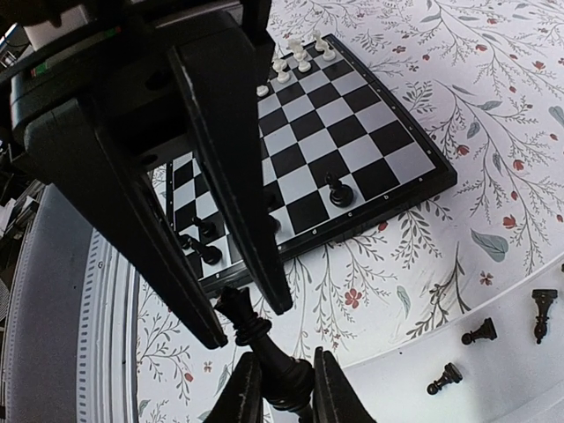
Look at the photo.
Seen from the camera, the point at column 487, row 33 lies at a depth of 27.5 cm.
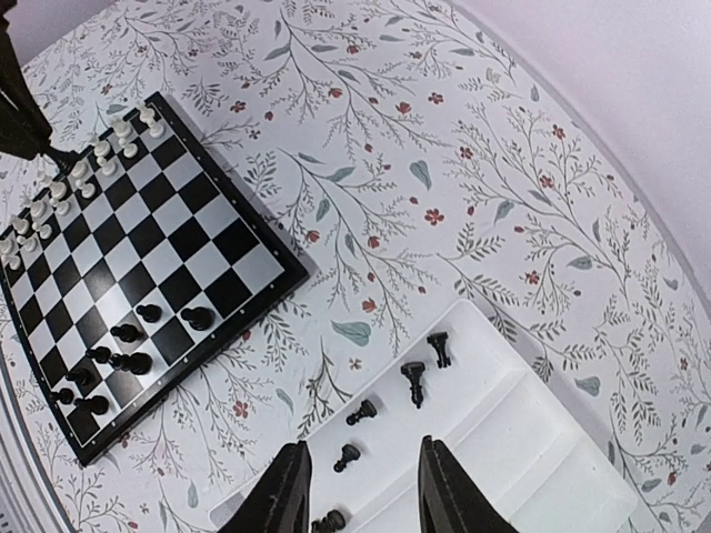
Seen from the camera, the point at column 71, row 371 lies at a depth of 25.8 cm.
